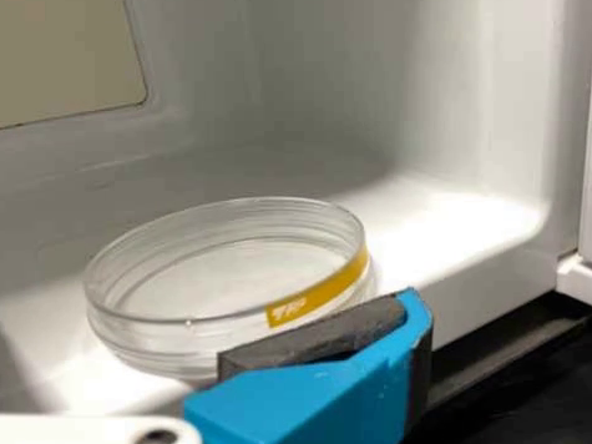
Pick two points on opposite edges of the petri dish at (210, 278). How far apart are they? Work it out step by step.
Actual size ≈ 9.2 cm
Edge pixels: (102, 340), (349, 213)
Apparent size = √((349 - 102)² + (340 - 213)²) = 278 px
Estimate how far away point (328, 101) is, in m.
0.362
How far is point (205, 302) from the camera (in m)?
0.194
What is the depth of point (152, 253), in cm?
21.0
